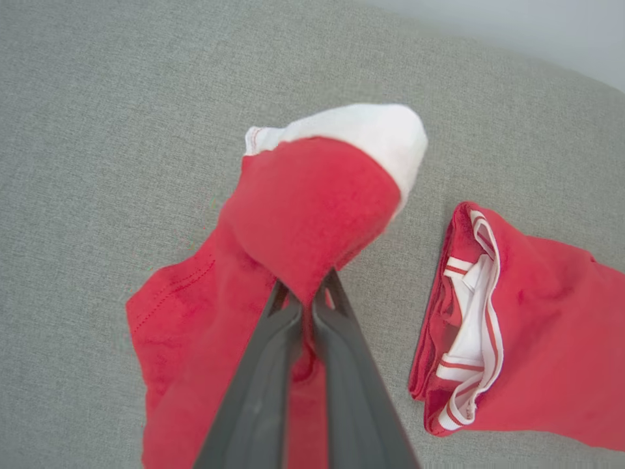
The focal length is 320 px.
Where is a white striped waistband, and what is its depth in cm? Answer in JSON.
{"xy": [491, 335], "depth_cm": 22.9}
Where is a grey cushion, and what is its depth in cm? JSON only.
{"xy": [66, 163], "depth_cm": 23.6}
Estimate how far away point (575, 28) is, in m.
0.408
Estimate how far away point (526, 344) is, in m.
0.228
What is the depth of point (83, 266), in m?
0.229
